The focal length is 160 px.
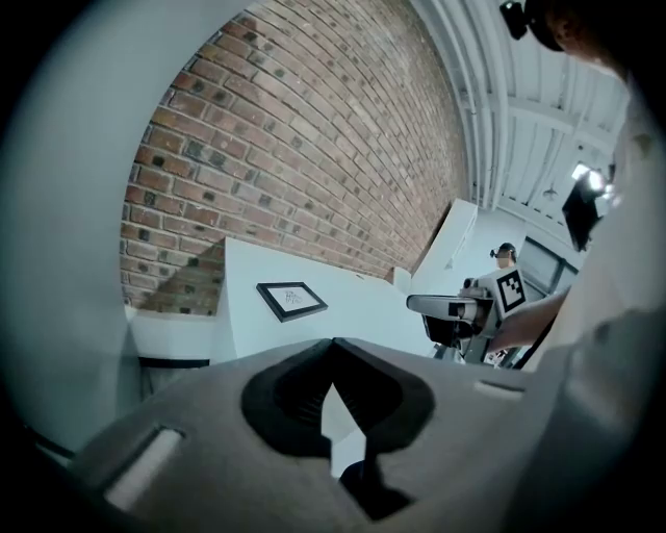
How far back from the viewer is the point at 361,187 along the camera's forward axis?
28.75 inches

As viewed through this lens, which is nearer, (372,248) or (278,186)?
(278,186)

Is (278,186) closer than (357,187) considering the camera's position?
Yes

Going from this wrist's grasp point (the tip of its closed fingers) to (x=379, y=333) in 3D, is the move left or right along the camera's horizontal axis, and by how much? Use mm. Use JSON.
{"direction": "right", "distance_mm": 129}

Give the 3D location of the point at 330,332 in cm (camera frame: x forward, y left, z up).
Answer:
(32.8, 0.5, -15.1)

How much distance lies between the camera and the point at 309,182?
57.3 cm

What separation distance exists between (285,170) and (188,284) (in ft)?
1.838

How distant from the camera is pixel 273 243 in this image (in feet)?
2.010

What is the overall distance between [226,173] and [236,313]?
1.418ft

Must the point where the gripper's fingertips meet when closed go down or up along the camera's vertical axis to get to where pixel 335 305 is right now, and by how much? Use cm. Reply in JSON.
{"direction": "down", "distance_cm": 7.2}

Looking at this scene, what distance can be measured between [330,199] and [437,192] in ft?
3.986

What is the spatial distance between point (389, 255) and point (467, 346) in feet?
3.567

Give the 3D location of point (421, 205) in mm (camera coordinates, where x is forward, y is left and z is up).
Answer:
(1176, -753, 493)

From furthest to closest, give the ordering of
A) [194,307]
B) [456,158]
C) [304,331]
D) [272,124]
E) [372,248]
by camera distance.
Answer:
[456,158], [372,248], [194,307], [272,124], [304,331]

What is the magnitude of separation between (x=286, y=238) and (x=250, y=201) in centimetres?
21.2

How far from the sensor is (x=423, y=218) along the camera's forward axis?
1.292 metres

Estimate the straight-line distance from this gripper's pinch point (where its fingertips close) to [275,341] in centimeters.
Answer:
17.6

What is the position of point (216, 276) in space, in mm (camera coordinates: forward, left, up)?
(529, 448, -48)

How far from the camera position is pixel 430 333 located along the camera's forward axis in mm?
238

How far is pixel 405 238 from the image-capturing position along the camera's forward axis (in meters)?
1.266

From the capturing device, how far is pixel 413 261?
5.409 feet

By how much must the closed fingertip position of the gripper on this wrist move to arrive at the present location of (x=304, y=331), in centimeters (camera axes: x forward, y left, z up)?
(18.1, 6.3, -7.9)

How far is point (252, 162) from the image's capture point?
0.423 m

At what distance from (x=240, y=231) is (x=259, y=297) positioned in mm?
325

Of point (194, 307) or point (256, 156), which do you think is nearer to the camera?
point (256, 156)

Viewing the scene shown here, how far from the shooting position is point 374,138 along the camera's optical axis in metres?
0.617

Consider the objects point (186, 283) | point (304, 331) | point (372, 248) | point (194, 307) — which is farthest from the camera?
point (372, 248)
